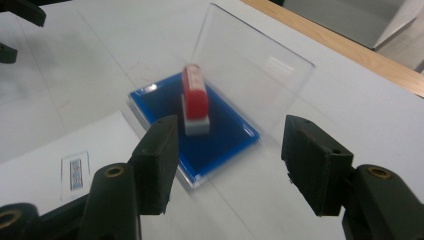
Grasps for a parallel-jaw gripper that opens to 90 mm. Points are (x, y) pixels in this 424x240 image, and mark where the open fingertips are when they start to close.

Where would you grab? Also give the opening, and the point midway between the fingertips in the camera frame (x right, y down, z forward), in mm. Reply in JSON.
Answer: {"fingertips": [[174, 105], [214, 102]], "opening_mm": 41, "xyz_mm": [-17, -16, 223]}

